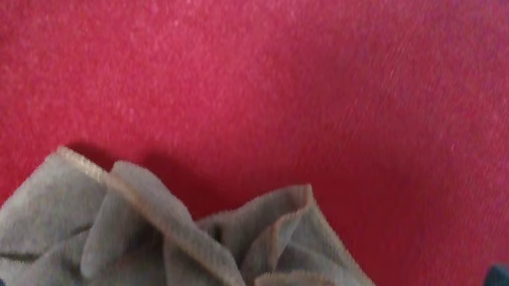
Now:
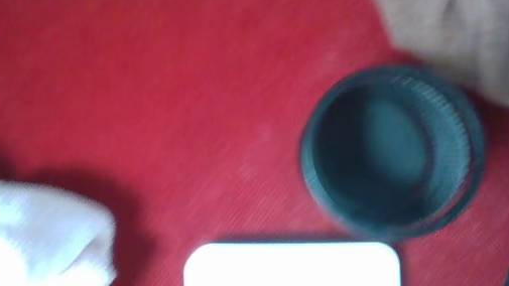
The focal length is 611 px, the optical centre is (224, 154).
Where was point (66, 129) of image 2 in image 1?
out of view
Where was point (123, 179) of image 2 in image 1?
out of view
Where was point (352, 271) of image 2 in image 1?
out of view
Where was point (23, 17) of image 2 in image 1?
out of view
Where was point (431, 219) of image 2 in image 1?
out of view
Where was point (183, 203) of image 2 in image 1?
out of view
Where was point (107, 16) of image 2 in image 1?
out of view
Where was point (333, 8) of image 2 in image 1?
out of view
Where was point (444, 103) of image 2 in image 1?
out of view
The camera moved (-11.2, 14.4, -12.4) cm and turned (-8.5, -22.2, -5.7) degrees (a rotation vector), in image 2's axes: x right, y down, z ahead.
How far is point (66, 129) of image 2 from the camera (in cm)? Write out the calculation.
Match in image 1: out of view, so can't triangulate
Estimated depth ≈ 41.0 cm
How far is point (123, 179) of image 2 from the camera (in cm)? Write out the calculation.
Match in image 1: out of view, so can't triangulate
Estimated depth ≈ 40.8 cm
